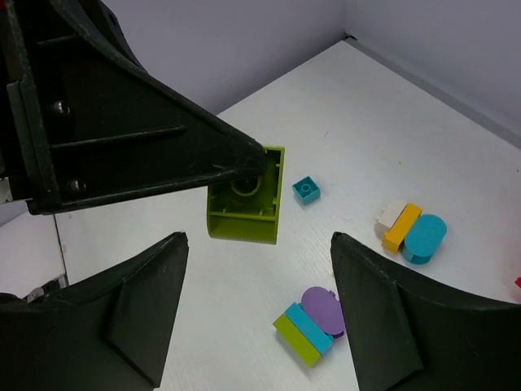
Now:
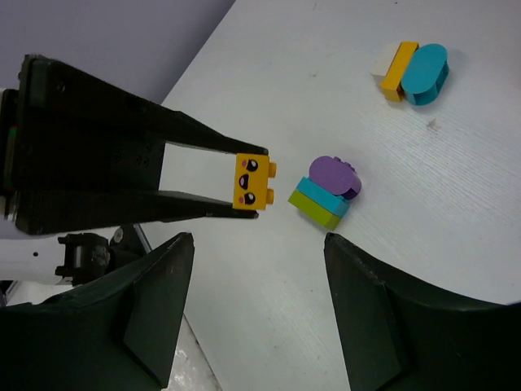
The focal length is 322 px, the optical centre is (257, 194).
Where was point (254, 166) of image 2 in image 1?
moved
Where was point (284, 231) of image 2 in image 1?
[255, 352]
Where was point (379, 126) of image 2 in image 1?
hidden
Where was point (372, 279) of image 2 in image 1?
on the gripper
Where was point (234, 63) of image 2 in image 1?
hidden
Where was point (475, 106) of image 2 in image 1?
[461, 282]
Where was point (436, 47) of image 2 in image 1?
[437, 220]
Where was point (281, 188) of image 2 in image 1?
[260, 301]
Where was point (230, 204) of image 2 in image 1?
moved
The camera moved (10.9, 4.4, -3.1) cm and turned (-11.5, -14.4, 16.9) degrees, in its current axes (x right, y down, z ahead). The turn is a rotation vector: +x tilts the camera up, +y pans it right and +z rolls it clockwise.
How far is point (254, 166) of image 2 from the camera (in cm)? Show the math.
In image 1: it moved, so can't triangulate
Depth by eye ≈ 18.3 cm
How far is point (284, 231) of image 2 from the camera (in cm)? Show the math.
In image 1: (255, 352)
Lens distortion: small
Corrected for the turn = (255, 352) rotated by (11.5, 14.4, -16.9) degrees = (370, 266)
Shift in x = 370 - 284 = 86 px
Pixels from centre = 370 - 257 = 113 px
Depth = (focal length * move right - pixels from centre * move ahead) / shift = (322 * 10.9 - 113 * (-3.1)) / 86 = (3509.8 - (-350.3)) / 86 = 3860.1 / 86 = 44.9 cm
